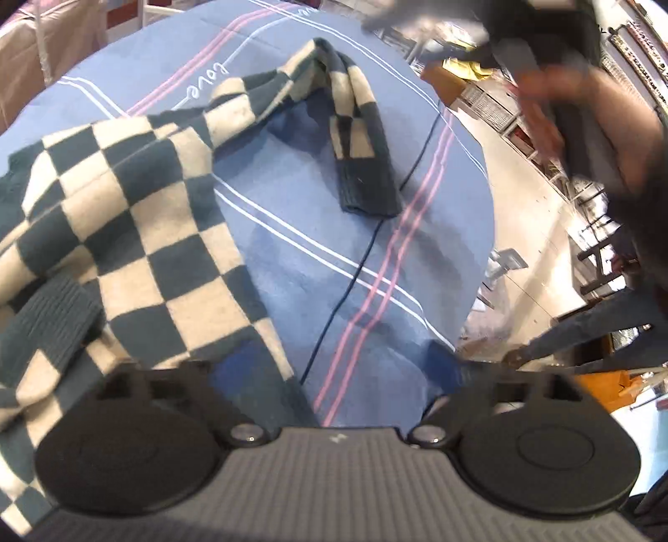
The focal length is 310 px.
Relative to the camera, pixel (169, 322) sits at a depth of 199mm.
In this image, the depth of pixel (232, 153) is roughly 267mm.
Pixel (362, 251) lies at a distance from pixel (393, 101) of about 216mm.
